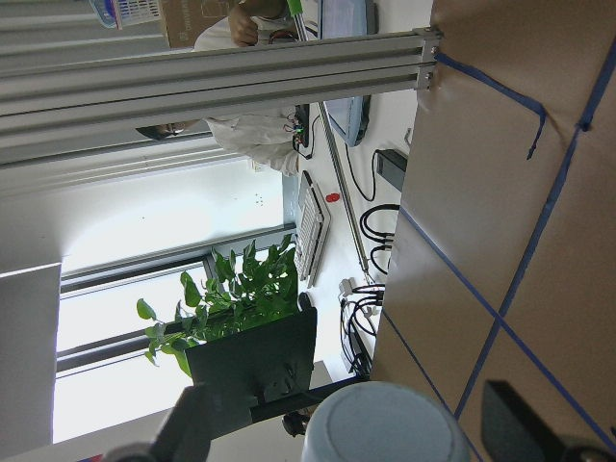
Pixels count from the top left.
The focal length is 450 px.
1. Say how far pixel column 511, row 41 is from pixel column 320, row 215.
[1] 22 in [2] 33 in
[2] 33 in
2. Which object has the greater depth, pixel column 353, row 272 or pixel column 297, row 20?
[1] pixel column 353, row 272 [2] pixel column 297, row 20
[1] pixel column 353, row 272
3. Looking at this photo, what's the depth of pixel column 320, row 215?
[1] 49 in [2] 26 in [3] 92 in
[1] 49 in
4. Which sits further from the lens, pixel column 570, row 141 or pixel column 438, row 383?
[1] pixel column 570, row 141 [2] pixel column 438, row 383
[2] pixel column 438, row 383
5. When you look at this picture and think about how far things are from the camera, which would you say is nearer, pixel column 511, row 41 or pixel column 218, row 137?
[1] pixel column 511, row 41 [2] pixel column 218, row 137
[1] pixel column 511, row 41
6. Please give distance of pixel column 438, row 383 from pixel column 218, row 137.
[1] 92 in [2] 50 in
[2] 50 in
